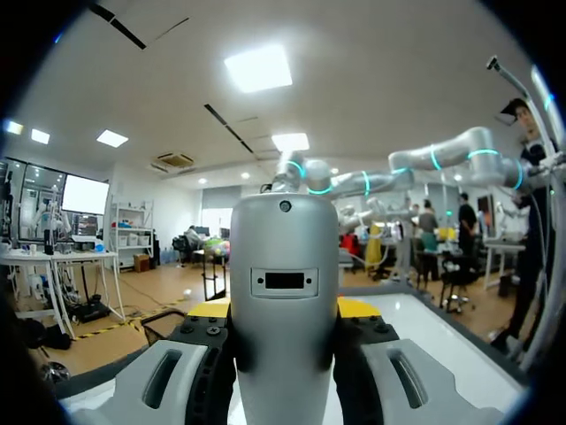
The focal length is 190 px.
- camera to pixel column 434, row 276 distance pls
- Approximately 8.7 ft
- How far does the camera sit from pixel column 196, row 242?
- Approximately 15.0 ft
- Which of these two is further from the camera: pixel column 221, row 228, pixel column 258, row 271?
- Pixel column 221, row 228
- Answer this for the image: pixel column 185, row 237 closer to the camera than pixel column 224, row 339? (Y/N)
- N
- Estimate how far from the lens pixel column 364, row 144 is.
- Approximately 10.3 ft
